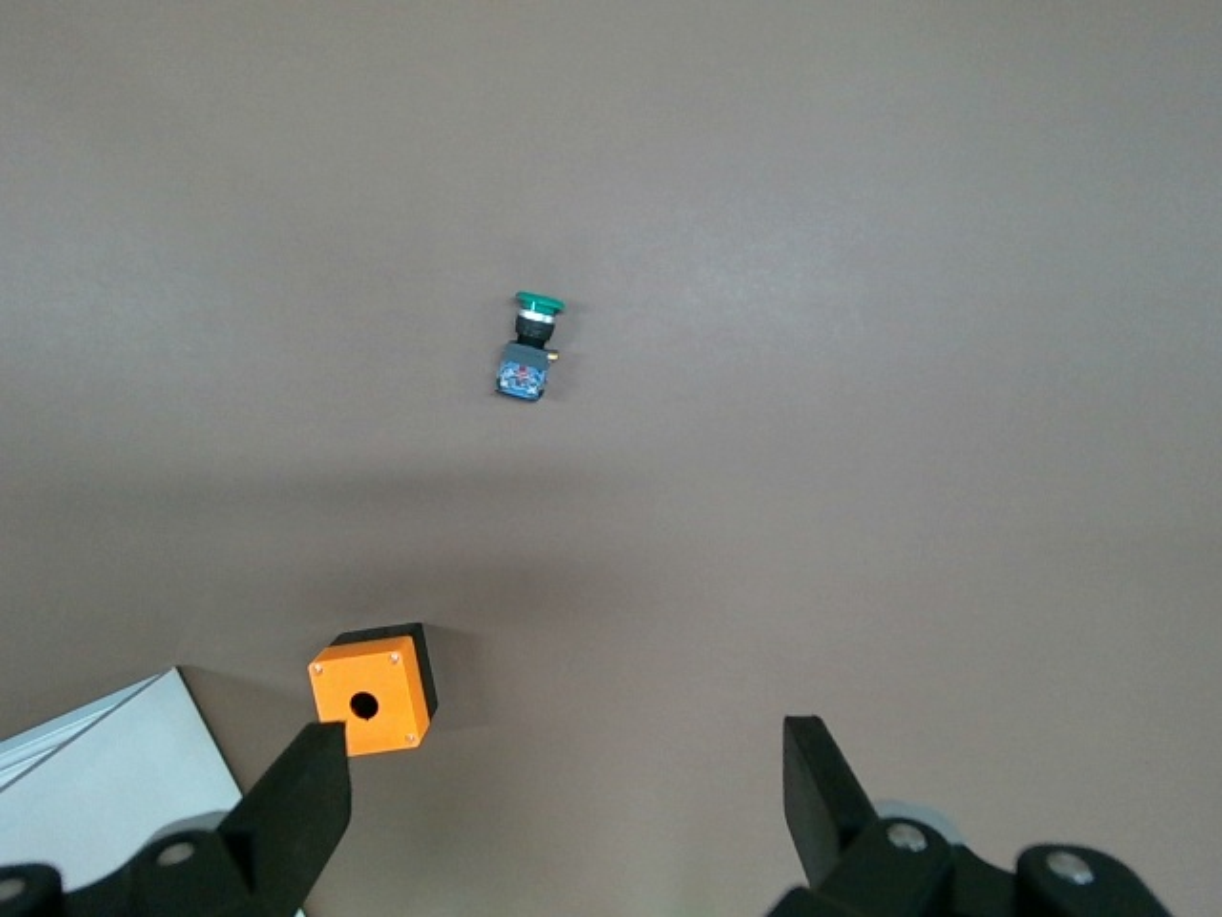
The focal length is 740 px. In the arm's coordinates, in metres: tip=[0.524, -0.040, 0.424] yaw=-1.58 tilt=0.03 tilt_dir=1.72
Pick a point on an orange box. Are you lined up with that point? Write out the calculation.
Orange box: at (375, 690)
Going straight down, the gripper lands at: (613, 470)
Gap right in the picture ≈ -0.182 m
Gap up in the picture ≈ -0.158 m
Picture right, in the arm's axes = (cos(yaw), sin(yaw)) = (cos(-1.58), sin(-1.58)) = (-0.009, -1.000)
Picture up, in the arm's axes = (-sin(yaw), cos(yaw)) = (1.000, -0.009)
Move = gap right · picture right + gap up · picture up = -0.182 · (-0.009, -1.000) + (-0.158) · (1.000, -0.009) = (-0.156, 0.183) m
Goal = tip + move = (0.524, -0.040) + (-0.156, 0.183) = (0.368, 0.143) m
Distance to move = √((-0.156)² + 0.183²) = 0.240 m
Lined up (within 0.02 m)? 0.240 ≥ 0.02, so no
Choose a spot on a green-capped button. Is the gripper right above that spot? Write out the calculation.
Green-capped button: at (529, 344)
Going straight down, the gripper lands at: (613, 470)
Gap right in the picture ≈ -0.062 m
Gap up in the picture ≈ 0.100 m
Picture right, in the arm's axes = (cos(yaw), sin(yaw)) = (cos(-1.58), sin(-1.58)) = (-0.009, -1.000)
Picture up, in the arm's axes = (-sin(yaw), cos(yaw)) = (1.000, -0.009)
Move = gap right · picture right + gap up · picture up = -0.062 · (-0.009, -1.000) + 0.100 · (1.000, -0.009) = (0.101, 0.061) m
Goal = tip + move = (0.524, -0.040) + (0.101, 0.061) = (0.625, 0.021) m
Distance to move = √(0.101² + 0.061²) = 0.118 m
Lined up (within 0.02 m)? 0.118 ≥ 0.02, so no
